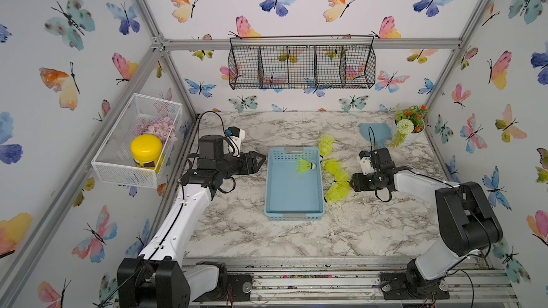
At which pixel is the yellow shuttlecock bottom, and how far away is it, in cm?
(302, 164), 99.7 cm
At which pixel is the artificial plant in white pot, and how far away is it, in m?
(410, 122), 0.988 m
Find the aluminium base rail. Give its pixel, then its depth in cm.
(336, 280), 77.4 cm
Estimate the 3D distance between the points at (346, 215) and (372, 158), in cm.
25.4
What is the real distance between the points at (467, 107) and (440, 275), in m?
0.671
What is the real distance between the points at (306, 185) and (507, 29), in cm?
95.6
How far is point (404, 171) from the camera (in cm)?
67.9
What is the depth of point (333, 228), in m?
0.875
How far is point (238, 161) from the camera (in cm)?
71.3
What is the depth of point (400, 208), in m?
0.925
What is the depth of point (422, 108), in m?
1.001
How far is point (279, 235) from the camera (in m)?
0.858
